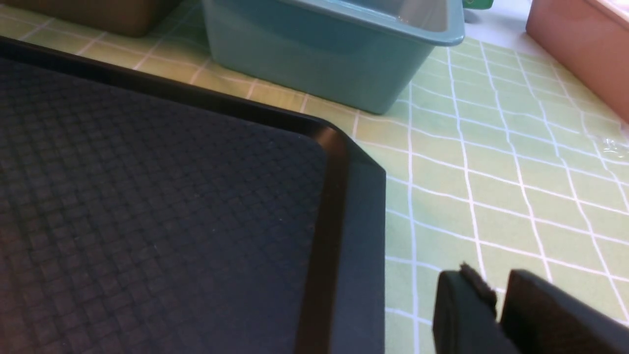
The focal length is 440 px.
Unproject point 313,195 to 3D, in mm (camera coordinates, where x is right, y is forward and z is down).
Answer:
(-7, 310, 7)

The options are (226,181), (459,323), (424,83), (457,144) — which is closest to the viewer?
(459,323)

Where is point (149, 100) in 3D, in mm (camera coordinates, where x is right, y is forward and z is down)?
(-134, 345, -66)

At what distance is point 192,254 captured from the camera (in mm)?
254

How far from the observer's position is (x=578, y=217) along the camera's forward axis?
361 millimetres

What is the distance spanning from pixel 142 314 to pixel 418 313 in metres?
0.152

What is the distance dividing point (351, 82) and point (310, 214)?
0.468 ft

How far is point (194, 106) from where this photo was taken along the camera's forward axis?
35.1cm

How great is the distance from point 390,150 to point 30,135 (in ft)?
0.856

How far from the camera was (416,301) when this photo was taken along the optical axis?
267 mm

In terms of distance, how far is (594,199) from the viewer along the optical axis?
15.12 inches

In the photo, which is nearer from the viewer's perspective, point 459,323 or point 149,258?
point 459,323

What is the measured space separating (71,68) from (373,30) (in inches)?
9.17

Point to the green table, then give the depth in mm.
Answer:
[492,172], 382 mm

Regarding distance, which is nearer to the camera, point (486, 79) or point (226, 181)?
point (226, 181)

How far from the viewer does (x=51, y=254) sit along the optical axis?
0.774 ft

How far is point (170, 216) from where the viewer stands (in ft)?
0.885

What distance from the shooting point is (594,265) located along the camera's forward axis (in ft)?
1.060
